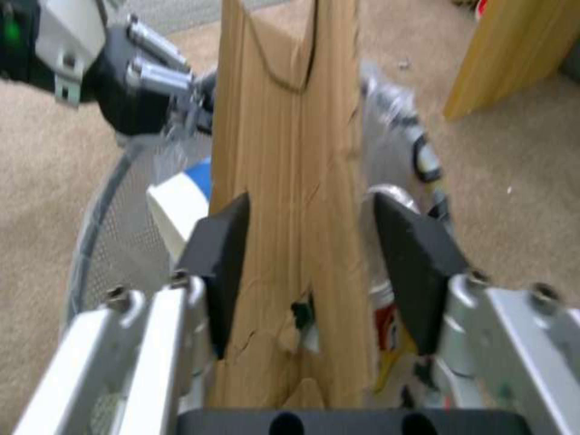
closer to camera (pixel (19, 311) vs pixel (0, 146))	Pixel (19, 311)
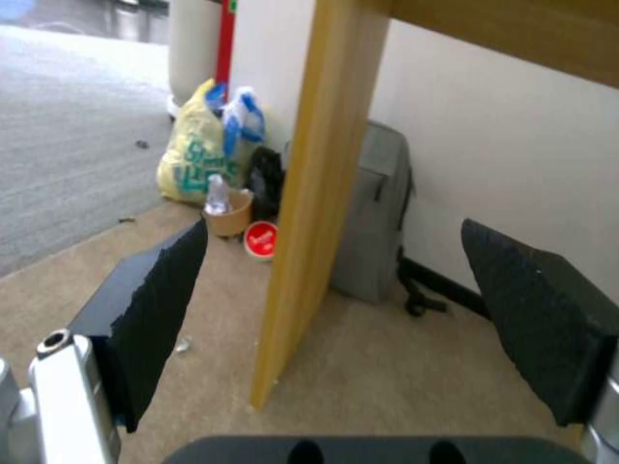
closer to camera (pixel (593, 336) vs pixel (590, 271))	Pixel (593, 336)
